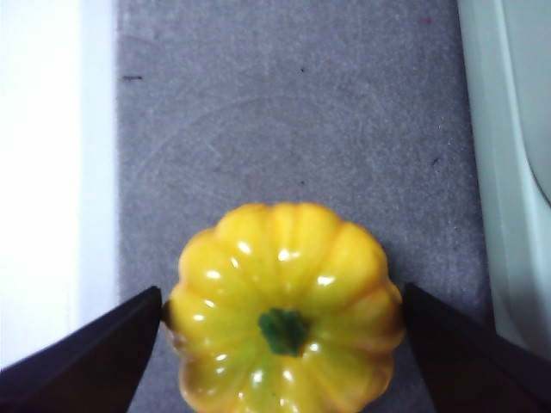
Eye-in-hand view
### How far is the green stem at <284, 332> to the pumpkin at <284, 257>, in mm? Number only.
19

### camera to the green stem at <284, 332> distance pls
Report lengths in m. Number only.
0.10

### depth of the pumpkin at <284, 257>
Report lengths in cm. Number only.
11

